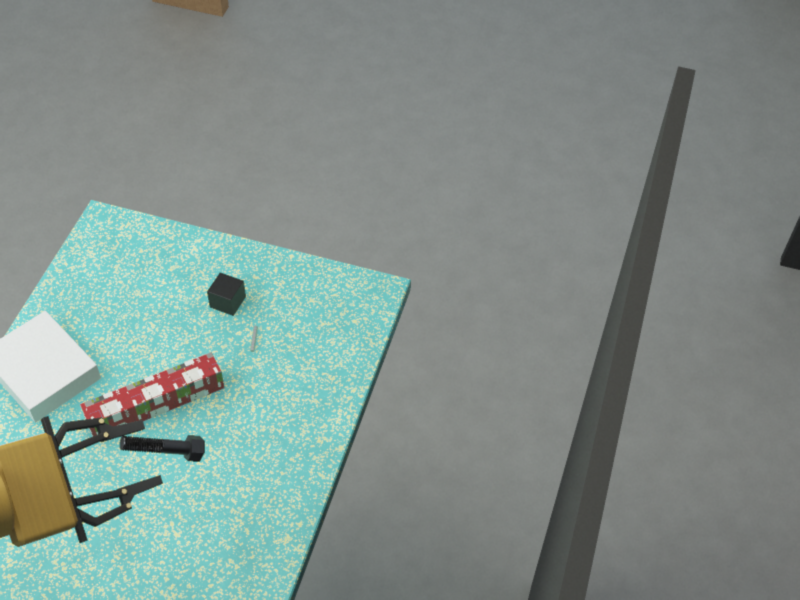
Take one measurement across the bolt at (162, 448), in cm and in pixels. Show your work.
Real span: about 8.7 cm
Endpoints: (120, 448), (204, 448)
Apparent span = 204 - 120 = 84 px
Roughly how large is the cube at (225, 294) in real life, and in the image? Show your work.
Real span: about 5.4 cm
Endpoints: (220, 311), (232, 276)
Apparent span = sqrt((232 - 220)^2 + (311 - 276)^2) = 37 px
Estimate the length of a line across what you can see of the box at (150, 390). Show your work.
Real span: about 5.2 cm
Endpoints: (146, 378), (160, 413)
Apparent span = sqrt((160 - 146)^2 + (413 - 378)^2) = 38 px
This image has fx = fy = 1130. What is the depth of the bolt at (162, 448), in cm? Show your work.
Depth = focal length * real span / apparent span = 1130 * 8.7 / 84 = 117.0 cm
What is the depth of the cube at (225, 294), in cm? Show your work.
Depth = focal length * real span / apparent span = 1130 * 5.4 / 37 = 164.9 cm
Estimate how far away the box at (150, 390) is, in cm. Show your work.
Depth = focal length * real span / apparent span = 1130 * 5.2 / 38 = 154.6 cm
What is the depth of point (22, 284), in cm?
286.8
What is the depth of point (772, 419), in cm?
267.6
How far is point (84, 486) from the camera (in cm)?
148.1
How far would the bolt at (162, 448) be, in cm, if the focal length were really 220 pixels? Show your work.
Depth = focal length * real span / apparent span = 220 * 8.7 / 84 = 22.8 cm
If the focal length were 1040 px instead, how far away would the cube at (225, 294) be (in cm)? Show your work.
Depth = focal length * real span / apparent span = 1040 * 5.4 / 37 = 151.8 cm
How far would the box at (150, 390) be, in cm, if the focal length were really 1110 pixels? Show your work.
Depth = focal length * real span / apparent span = 1110 * 5.2 / 38 = 151.9 cm
